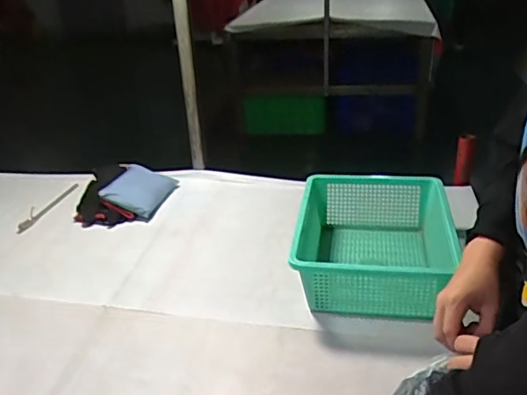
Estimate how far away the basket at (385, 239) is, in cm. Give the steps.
Endpoints: (289, 253), (461, 253)
Physical size ≈ 27.8 cm
Size in pixels = 461 - 289 = 172 px
Focal length ≈ 530 px
Distance = focal length · physical size / size in pixels = 530 · 27.8 / 172 = 85.7 cm
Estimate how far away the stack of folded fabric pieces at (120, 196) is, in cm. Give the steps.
Endpoints: (82, 195), (173, 192)
Physical size ≈ 19.2 cm
Size in pixels = √((173 - 82)² + (195 - 192)²) = 91 px
Distance = focal length · physical size / size in pixels = 530 · 19.2 / 91 = 111.8 cm
